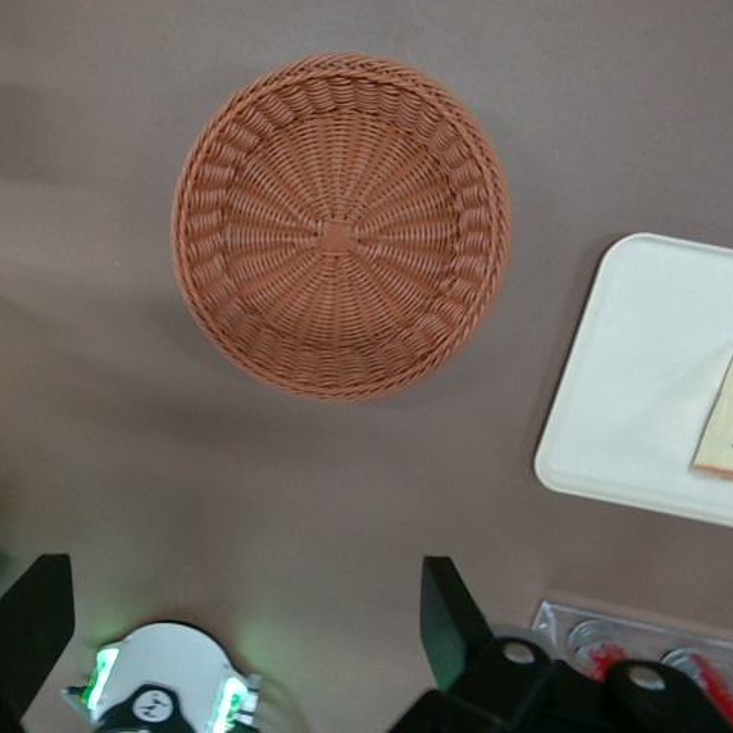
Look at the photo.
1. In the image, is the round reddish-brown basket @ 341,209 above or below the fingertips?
above
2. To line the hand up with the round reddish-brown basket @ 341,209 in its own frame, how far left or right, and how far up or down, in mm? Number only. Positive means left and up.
-57, 138
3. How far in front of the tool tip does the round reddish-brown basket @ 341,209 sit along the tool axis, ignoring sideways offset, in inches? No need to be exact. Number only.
16
